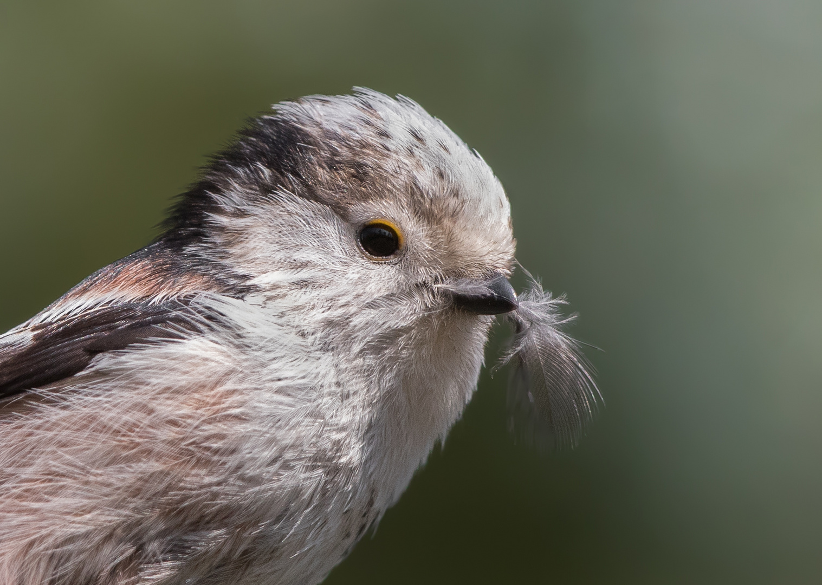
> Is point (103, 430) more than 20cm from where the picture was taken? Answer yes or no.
No
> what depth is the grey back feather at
10cm
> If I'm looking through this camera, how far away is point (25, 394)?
9cm
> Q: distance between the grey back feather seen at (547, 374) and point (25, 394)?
5cm
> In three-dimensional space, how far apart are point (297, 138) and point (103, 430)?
3cm
